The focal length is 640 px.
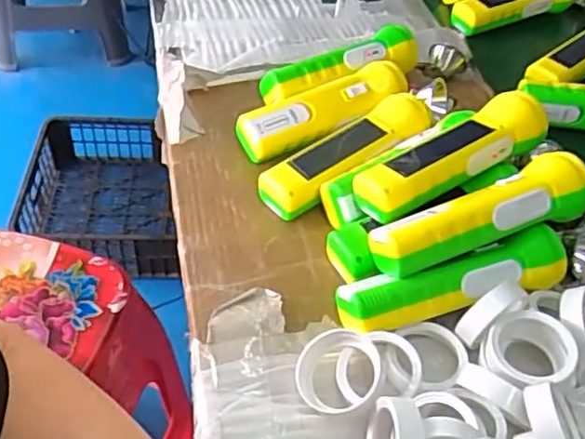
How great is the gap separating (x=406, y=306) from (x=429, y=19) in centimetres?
40.4

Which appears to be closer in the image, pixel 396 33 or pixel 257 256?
pixel 257 256

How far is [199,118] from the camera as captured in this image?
0.58 metres

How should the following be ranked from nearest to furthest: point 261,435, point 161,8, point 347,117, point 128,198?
point 261,435 → point 347,117 → point 161,8 → point 128,198

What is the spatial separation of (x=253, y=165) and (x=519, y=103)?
0.22 m

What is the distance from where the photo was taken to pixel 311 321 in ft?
1.45

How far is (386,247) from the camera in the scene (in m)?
0.41

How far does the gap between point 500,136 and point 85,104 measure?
1610 mm

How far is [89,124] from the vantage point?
1.55 meters

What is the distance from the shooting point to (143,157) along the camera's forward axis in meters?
1.63

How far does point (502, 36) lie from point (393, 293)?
0.40m

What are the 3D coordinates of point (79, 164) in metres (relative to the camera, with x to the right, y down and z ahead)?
(-0.533, -0.138, 1.605)

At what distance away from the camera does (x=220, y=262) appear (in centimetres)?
48.2

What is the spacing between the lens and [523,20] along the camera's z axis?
0.68 m

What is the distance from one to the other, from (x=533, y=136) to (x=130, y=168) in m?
1.29

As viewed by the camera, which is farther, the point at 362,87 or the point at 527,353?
the point at 362,87

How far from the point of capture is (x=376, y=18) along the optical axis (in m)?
0.70

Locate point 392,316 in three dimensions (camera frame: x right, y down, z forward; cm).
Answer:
(6.6, 6.3, 41.9)

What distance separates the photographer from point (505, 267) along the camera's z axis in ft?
1.39

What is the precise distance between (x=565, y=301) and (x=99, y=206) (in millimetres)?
1294

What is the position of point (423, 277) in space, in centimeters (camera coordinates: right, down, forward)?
(8.5, 3.8, 41.6)

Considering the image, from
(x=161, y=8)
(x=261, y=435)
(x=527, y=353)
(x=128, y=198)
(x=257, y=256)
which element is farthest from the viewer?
(x=128, y=198)
